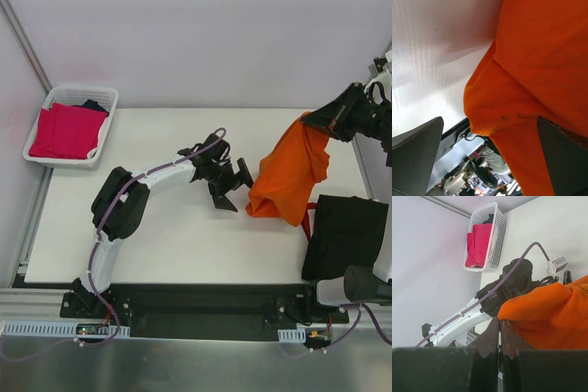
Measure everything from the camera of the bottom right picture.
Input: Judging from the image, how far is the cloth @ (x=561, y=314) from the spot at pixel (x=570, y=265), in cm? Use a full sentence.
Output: The estimated distance from the spot at pixel (x=570, y=265) to the cloth @ (x=561, y=314) is 44 cm.
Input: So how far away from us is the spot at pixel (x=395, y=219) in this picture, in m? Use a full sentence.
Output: From where the picture was taken, the spot at pixel (x=395, y=219) is about 0.77 m away.
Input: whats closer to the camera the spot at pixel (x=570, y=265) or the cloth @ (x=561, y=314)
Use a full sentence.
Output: Of the cloth @ (x=561, y=314) and the spot at pixel (x=570, y=265), the one nearer the lens is the cloth @ (x=561, y=314).
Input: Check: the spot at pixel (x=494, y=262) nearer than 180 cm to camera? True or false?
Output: true
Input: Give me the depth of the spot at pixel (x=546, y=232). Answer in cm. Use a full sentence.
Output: Along the camera's viewing axis, the spot at pixel (x=546, y=232) is 63 cm out.
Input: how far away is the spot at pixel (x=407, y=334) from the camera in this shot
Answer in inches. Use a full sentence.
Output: Relative to the camera, the spot at pixel (x=407, y=334) sits at a depth of 34 in.
